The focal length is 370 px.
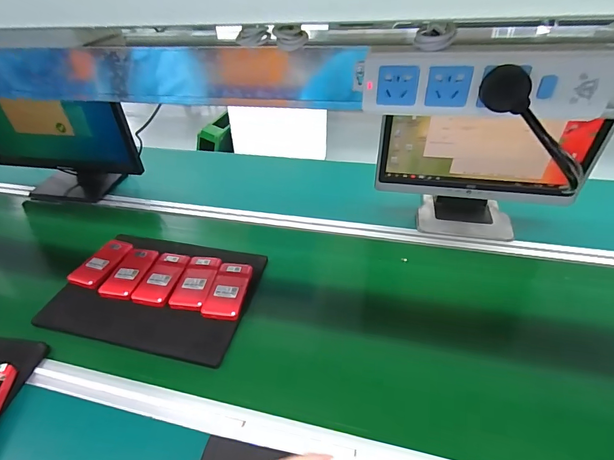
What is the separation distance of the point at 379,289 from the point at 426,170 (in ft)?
1.324

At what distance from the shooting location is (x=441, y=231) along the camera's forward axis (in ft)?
2.585

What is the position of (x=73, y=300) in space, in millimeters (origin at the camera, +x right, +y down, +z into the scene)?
(-416, 126, 622)

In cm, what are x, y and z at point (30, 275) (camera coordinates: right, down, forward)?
(-96.6, 15.8, 121.3)

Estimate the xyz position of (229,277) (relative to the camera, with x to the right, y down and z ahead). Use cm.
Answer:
(-14.2, 8.7, 65.9)

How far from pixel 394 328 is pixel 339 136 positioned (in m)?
1.612

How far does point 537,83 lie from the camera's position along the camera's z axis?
0.312 meters

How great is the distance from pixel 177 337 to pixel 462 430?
2.839 ft

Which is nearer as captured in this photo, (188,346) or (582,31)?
(582,31)

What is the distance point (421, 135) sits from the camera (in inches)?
28.64

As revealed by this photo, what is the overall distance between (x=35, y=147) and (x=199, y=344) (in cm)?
76.9

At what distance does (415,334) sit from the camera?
1.070 meters

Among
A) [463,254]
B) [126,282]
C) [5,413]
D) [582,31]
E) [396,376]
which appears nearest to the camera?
[582,31]

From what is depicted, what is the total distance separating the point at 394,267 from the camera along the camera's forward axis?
103.5 centimetres

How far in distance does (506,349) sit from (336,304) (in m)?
1.631

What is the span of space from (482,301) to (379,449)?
2.084 ft

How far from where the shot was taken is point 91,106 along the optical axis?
0.819 m

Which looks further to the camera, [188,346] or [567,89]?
[188,346]

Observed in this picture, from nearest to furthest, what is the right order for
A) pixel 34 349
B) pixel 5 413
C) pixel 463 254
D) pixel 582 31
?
1. pixel 582 31
2. pixel 5 413
3. pixel 34 349
4. pixel 463 254

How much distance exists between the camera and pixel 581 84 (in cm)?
30.6

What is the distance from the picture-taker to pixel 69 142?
0.899 metres

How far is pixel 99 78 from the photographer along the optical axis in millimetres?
1186

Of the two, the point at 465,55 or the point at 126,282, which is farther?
the point at 126,282
